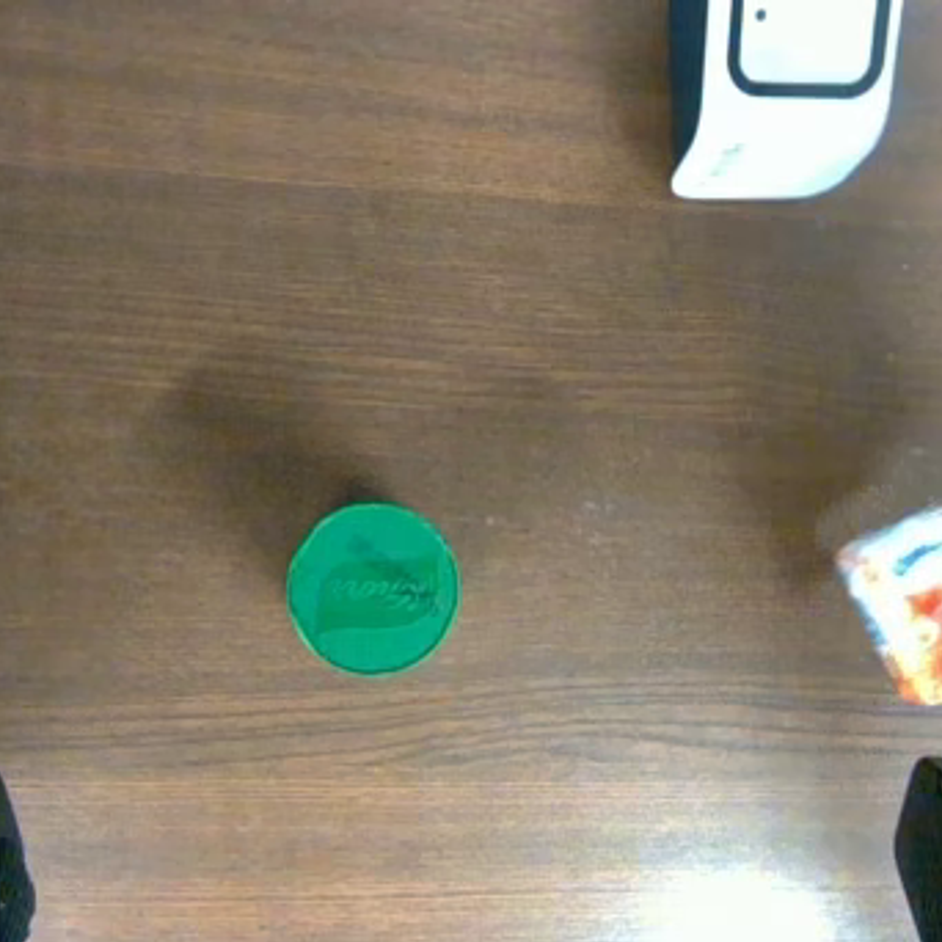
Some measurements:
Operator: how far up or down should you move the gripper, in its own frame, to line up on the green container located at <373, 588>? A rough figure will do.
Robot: You'd move 0.11 m down.
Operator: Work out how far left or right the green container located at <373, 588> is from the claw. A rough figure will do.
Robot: Just about 0.03 m left.
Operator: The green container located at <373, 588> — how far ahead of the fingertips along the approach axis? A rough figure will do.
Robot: About 0.22 m, forward only.
